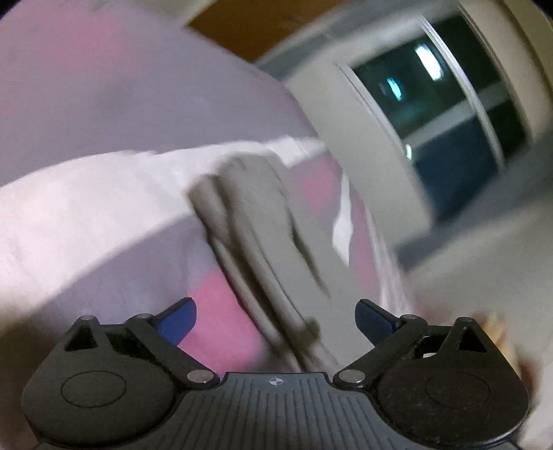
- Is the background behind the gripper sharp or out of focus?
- Out of focus
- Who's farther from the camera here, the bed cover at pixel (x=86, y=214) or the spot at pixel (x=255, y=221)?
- Looks like the spot at pixel (x=255, y=221).
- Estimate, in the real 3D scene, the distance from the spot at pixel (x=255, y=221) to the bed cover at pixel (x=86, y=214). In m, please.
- They're about 0.126 meters apart.
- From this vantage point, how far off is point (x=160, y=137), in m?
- It's 0.174 meters away.
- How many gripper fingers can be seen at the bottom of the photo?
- Two gripper fingers can be seen.
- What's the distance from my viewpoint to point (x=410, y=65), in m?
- Point (x=410, y=65) sits about 1.548 meters away.
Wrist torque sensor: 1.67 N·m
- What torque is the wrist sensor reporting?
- The wrist sensor is reporting a torque of 1.67 N·m.
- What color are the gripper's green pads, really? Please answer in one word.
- Blue
